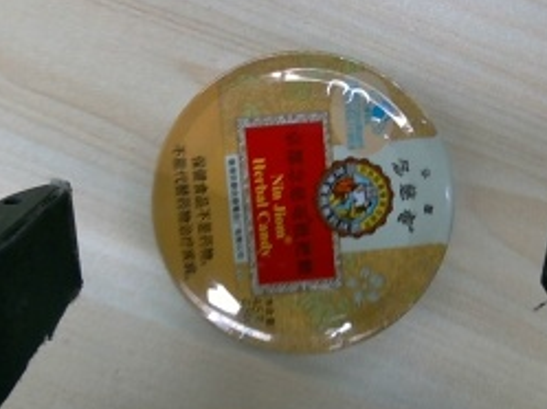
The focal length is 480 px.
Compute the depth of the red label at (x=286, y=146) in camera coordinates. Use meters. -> 0.108 meters
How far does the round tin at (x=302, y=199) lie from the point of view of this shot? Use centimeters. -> 10.9 centimeters
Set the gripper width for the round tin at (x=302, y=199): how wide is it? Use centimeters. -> 6.8 centimeters
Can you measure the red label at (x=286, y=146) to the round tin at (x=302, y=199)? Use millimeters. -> 12 millimeters
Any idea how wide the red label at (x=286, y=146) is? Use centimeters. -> 1.5 centimeters
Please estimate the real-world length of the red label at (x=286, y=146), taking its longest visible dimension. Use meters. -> 0.037 meters
